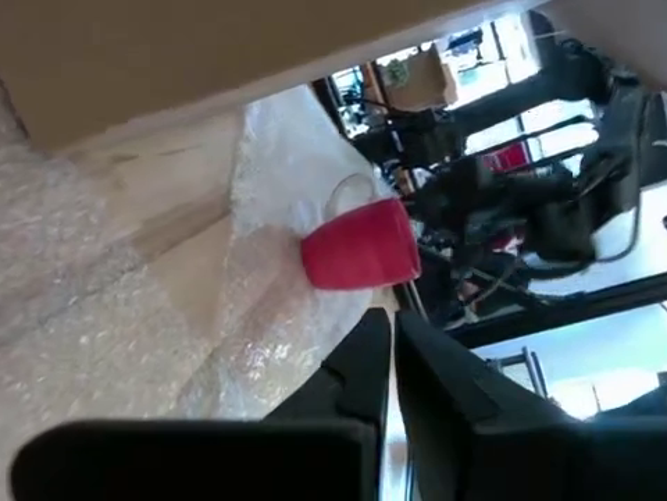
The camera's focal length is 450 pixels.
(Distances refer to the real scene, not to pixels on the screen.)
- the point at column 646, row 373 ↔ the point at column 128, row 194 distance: 148.3 inches.
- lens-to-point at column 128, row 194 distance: 9.9 inches.
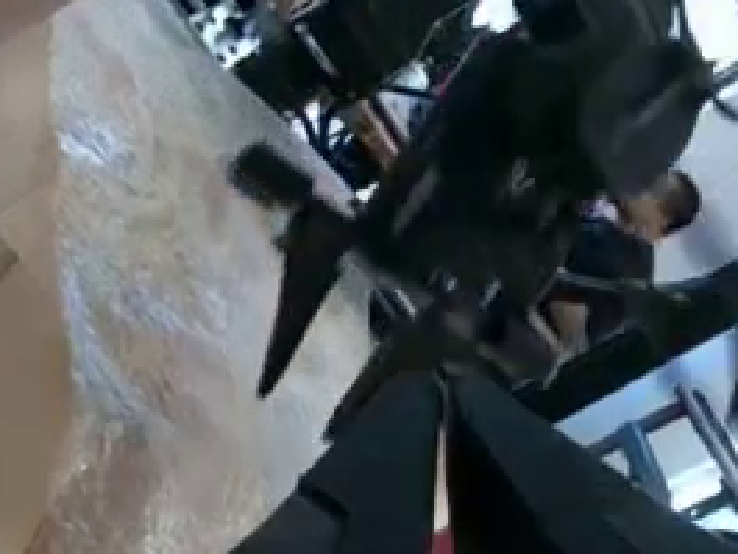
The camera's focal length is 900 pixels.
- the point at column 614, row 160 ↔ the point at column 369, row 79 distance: 15.0 inches.
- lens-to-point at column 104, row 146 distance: 18.5 inches.
